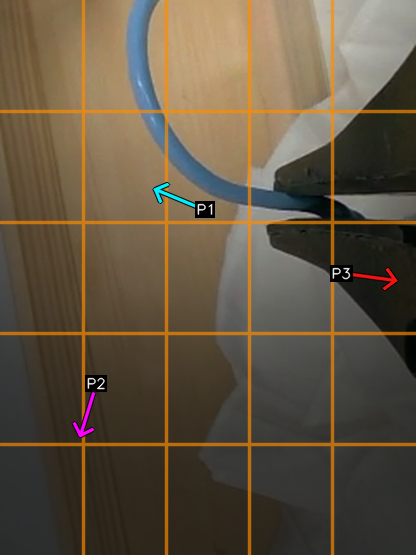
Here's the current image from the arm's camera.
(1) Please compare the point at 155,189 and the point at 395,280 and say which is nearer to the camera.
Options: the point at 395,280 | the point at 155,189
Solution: the point at 395,280
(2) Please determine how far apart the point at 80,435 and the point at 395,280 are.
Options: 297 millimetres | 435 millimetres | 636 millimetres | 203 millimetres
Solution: 435 millimetres
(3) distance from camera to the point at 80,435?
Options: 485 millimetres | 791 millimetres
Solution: 485 millimetres
